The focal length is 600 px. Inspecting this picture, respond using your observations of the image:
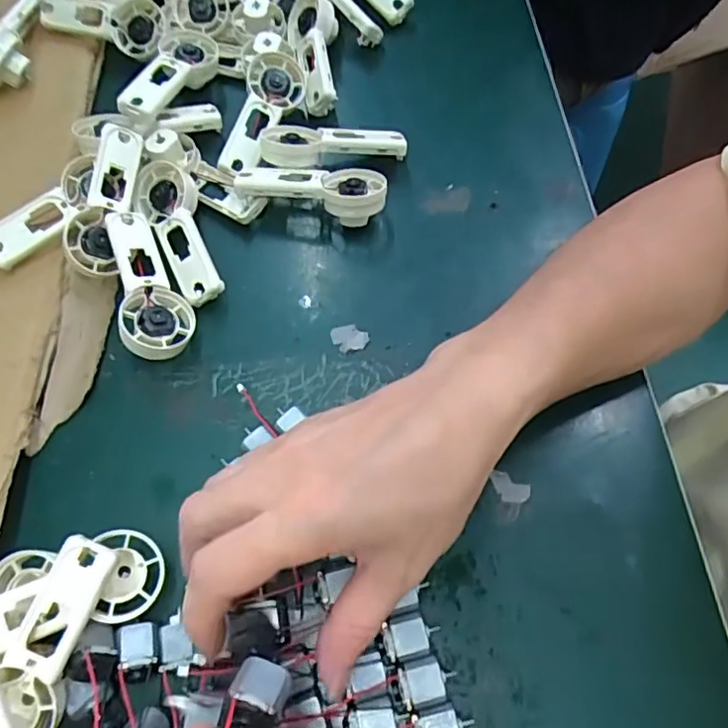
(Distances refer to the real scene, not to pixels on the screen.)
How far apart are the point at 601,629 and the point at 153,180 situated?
0.355m

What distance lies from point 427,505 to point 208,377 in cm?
17.1

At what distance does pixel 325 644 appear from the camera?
236 mm

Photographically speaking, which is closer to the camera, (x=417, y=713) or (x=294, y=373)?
(x=417, y=713)

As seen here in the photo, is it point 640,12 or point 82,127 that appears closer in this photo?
point 82,127

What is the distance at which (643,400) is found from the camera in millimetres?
333

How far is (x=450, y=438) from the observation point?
0.232 metres

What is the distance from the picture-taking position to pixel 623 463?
322 millimetres

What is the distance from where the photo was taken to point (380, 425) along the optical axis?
23.5 cm

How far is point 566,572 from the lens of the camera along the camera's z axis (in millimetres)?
298

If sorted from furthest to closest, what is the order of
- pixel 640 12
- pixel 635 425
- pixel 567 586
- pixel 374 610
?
pixel 640 12 → pixel 635 425 → pixel 567 586 → pixel 374 610

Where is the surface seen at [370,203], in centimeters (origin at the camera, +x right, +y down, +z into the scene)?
(0.4, -9.6, 35.7)

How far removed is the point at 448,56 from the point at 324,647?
41.5 centimetres

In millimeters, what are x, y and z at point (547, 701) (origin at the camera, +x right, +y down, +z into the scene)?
(86, 158, 279)

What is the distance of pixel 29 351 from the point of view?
33.5cm

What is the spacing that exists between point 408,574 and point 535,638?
100 mm

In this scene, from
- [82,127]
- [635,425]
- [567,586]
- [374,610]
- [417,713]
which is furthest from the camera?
[82,127]

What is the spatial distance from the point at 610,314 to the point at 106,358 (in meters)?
0.274

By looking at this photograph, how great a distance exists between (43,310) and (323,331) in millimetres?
164

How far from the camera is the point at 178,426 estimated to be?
335 millimetres

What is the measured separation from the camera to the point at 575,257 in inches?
11.62

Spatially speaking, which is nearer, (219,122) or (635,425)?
(635,425)

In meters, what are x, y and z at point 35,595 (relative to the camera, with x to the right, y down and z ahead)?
(-0.146, 0.103, 0.266)
